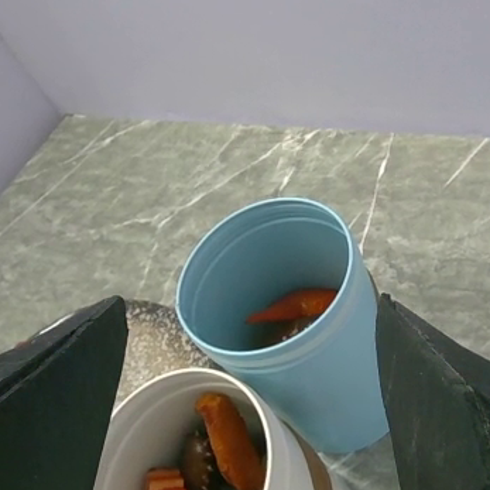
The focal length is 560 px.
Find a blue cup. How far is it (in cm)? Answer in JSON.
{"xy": [280, 246], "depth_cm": 36.8}
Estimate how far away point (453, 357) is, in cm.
9.9
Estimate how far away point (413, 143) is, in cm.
53.8
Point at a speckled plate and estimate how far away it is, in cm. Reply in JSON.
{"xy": [158, 350], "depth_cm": 49.3}
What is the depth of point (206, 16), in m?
0.56
